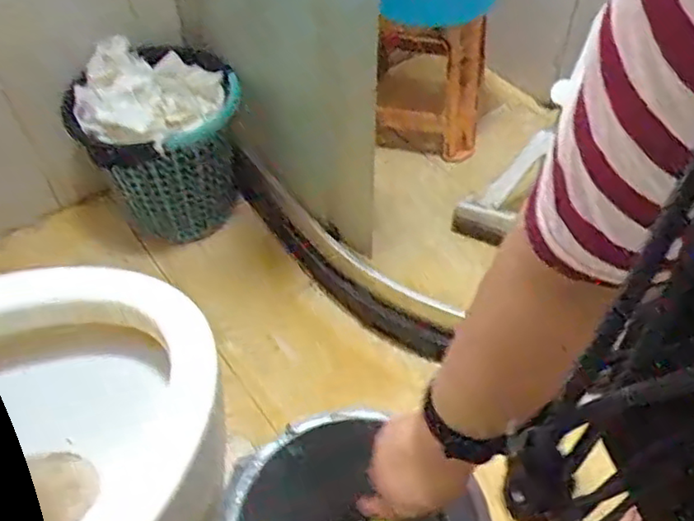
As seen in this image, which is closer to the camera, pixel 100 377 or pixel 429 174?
pixel 100 377

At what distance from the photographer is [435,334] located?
1110 mm

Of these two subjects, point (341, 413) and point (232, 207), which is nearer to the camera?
point (341, 413)

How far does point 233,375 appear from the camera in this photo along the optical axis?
3.516ft

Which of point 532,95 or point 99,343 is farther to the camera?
point 532,95

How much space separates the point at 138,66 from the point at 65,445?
0.71m

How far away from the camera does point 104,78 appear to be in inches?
44.37

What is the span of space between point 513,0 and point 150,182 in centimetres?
82.7

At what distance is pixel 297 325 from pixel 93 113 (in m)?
0.51

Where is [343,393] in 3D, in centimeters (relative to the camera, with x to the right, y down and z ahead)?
(-0.6, 22.5, 109.5)

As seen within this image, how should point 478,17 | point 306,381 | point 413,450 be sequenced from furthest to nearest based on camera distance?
point 478,17
point 306,381
point 413,450

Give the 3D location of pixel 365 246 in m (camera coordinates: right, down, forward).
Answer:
(0.044, -0.032, 1.532)

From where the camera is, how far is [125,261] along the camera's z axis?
128.5cm

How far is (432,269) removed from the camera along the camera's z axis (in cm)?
156.4

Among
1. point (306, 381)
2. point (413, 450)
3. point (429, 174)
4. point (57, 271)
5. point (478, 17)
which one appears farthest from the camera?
point (429, 174)

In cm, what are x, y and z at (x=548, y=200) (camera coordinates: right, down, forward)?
(10.5, -3.1, 33.7)

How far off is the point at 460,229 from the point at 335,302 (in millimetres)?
332

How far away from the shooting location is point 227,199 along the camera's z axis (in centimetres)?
118.5

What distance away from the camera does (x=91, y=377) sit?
73.1cm

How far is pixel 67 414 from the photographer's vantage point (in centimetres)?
73.6

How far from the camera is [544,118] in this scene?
1626mm

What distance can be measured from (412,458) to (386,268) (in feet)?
3.19

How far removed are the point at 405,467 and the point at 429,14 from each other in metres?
0.84
